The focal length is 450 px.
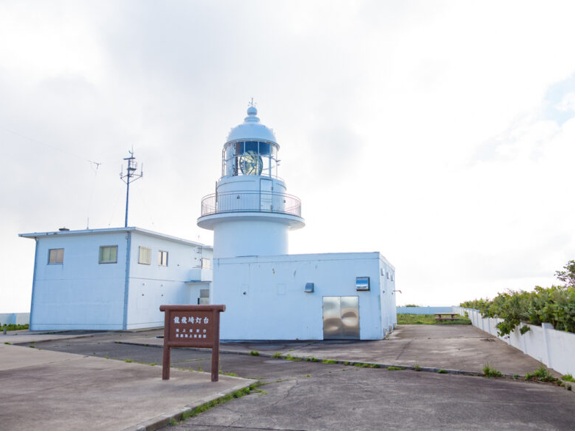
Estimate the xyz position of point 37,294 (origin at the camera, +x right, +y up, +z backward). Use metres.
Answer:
(-14.43, -4.54, -26.16)

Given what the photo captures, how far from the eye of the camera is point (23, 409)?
6196mm

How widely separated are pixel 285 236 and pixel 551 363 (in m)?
12.5

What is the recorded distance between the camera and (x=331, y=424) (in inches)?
218

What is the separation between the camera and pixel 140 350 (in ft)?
48.2

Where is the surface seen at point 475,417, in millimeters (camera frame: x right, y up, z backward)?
(2455, -2637, -5814)

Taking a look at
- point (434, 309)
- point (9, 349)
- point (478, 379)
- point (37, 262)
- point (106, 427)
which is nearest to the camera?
point (106, 427)

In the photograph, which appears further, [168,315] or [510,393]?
[168,315]

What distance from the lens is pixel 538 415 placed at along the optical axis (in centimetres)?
591

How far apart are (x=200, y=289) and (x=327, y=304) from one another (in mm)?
14423

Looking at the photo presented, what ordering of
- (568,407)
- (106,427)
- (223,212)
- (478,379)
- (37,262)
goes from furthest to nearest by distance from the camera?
(37,262), (223,212), (478,379), (568,407), (106,427)

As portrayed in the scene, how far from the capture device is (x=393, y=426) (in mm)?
5440

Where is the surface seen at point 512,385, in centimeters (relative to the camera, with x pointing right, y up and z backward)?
(409, -307, -806)

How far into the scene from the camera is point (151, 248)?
26831mm

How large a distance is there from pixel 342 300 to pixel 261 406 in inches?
444

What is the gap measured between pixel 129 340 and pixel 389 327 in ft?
37.7

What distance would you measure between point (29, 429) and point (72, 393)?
7.01 feet

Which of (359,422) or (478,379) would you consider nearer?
(359,422)

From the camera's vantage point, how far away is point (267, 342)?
17.4 metres

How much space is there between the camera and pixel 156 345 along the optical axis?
15.9 m

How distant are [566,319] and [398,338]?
30.4ft

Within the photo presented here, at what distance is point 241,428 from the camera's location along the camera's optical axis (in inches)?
214

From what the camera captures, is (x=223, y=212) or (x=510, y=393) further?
(x=223, y=212)
